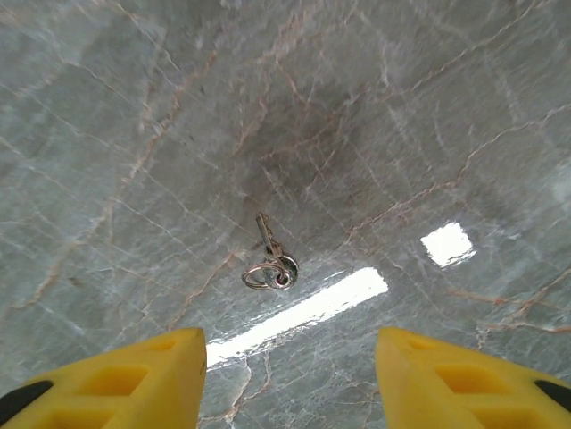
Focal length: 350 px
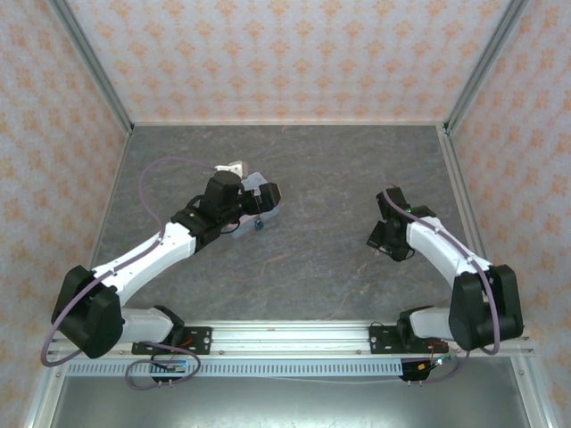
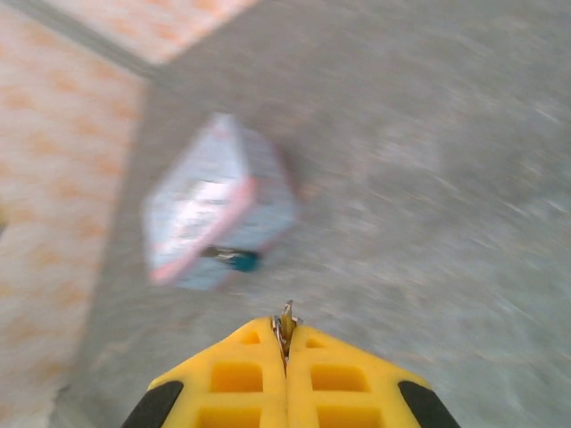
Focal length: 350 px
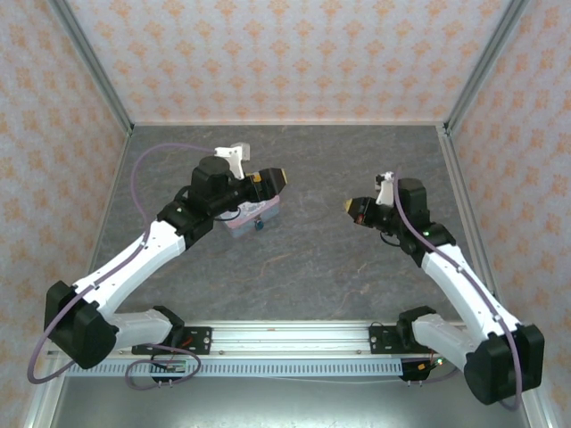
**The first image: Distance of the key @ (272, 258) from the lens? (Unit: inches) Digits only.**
5.3

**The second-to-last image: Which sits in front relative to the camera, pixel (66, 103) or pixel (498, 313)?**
pixel (498, 313)

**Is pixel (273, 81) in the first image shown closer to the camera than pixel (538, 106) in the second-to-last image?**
Yes.

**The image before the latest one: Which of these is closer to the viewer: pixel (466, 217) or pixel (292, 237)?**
pixel (466, 217)

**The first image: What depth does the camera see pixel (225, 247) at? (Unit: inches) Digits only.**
5.3

